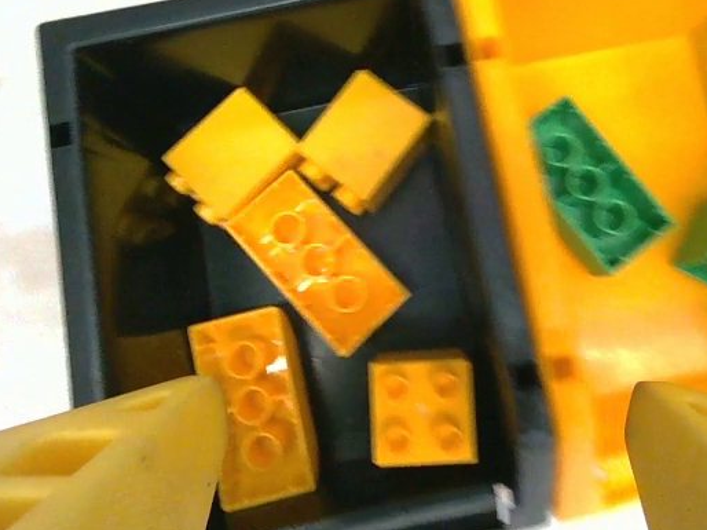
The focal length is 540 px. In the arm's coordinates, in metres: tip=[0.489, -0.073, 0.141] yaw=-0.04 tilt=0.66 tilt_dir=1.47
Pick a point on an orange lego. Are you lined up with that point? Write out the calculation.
Orange lego: at (421, 390)
Going straight down, the gripper lands at: (414, 367)
Error right in the image ≈ 0.002 m
Error up in the image ≈ -0.007 m
Image right, in the arm's axes = (cos(yaw), sin(yaw)) = (cos(-0.04), sin(-0.04)) = (0.999, -0.040)
Image up, in the arm's axes = (-sin(yaw), cos(yaw)) = (0.040, 0.999)
Move = error right × image right + error up × image up = 0.002 × (0.999, -0.040) + (-0.007) × (0.040, 0.999) = (0.002, -0.007) m
Goal = tip + move = (0.489, -0.073) + (0.002, -0.007) = (0.491, -0.080) m
Distance to move = √(0.002² + (-0.007)²) = 0.007 m
Lined up (within 0.02 m)? 0.007 < 0.02, so yes
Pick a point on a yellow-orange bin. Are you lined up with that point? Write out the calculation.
Yellow-orange bin: at (702, 29)
Going straight down, the gripper lands at: (414, 367)
Error right in the image ≈ 0.119 m
Error up in the image ≈ 0.134 m
Image right, in the arm's axes = (cos(yaw), sin(yaw)) = (cos(-0.04), sin(-0.04)) = (0.999, -0.040)
Image up, in the arm's axes = (-sin(yaw), cos(yaw)) = (0.040, 0.999)
Move = error right × image right + error up × image up = 0.119 × (0.999, -0.040) + 0.134 × (0.040, 0.999) = (0.124, 0.129) m
Goal = tip + move = (0.489, -0.073) + (0.124, 0.129) = (0.613, 0.056) m
Distance to move = √(0.124² + 0.129²) = 0.179 m
Lined up (within 0.02 m)? 0.179 ≥ 0.02, so no
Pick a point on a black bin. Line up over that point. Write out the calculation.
Black bin: at (134, 75)
Going straight down, the gripper lands at: (414, 367)
Error right in the image ≈ -0.091 m
Error up in the image ≈ 0.090 m
Image right, in the arm's axes = (cos(yaw), sin(yaw)) = (cos(-0.04), sin(-0.04)) = (0.999, -0.040)
Image up, in the arm's axes = (-sin(yaw), cos(yaw)) = (0.040, 0.999)
Move = error right × image right + error up × image up = -0.091 × (0.999, -0.040) + 0.090 × (0.040, 0.999) = (-0.087, 0.094) m
Goal = tip + move = (0.489, -0.073) + (-0.087, 0.094) = (0.402, 0.021) m
Distance to move = √((-0.087)² + 0.094²) = 0.128 m
Lined up already (within 0.02 m)? 0.128 ≥ 0.02, so no
